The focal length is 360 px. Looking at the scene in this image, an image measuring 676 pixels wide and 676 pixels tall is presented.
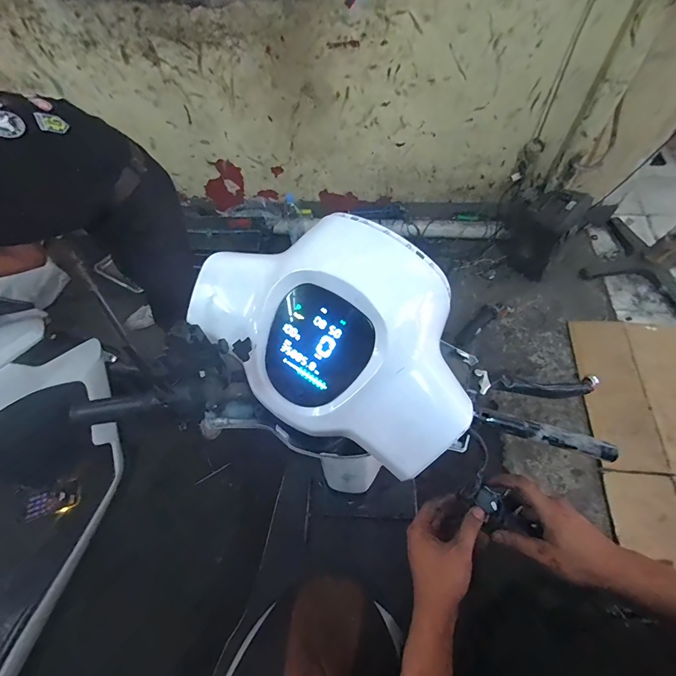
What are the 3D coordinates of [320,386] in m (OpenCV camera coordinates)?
(-0.019, 0.053, 0.391)

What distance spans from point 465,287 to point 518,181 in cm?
49.4

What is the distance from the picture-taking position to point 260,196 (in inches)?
71.41

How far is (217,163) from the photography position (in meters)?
1.66

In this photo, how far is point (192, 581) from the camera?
1.12 m

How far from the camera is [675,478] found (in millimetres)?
1102

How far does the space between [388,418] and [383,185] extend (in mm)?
1571

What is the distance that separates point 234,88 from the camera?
1.39 metres

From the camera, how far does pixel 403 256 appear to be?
37.6 cm

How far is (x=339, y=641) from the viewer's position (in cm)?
53.1

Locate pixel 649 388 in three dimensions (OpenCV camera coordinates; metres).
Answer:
(1.082, 0.175, 1.239)

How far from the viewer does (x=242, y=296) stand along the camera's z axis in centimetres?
41.0

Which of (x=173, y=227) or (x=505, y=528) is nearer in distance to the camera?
(x=505, y=528)

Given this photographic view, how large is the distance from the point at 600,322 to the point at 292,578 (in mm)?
1415

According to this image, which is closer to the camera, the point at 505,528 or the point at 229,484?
the point at 505,528

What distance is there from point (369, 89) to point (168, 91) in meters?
0.79

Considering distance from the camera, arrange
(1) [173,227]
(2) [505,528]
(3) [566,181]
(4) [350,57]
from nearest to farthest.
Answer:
(2) [505,528] < (1) [173,227] < (4) [350,57] < (3) [566,181]

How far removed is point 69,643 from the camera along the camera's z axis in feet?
3.29

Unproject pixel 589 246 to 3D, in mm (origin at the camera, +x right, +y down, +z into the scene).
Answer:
(1135, -415, 1612)

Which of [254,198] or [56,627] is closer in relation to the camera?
[56,627]

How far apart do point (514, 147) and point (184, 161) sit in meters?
1.45

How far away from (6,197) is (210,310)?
0.62 m

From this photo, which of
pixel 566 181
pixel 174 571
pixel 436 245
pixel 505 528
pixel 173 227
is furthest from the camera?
pixel 436 245
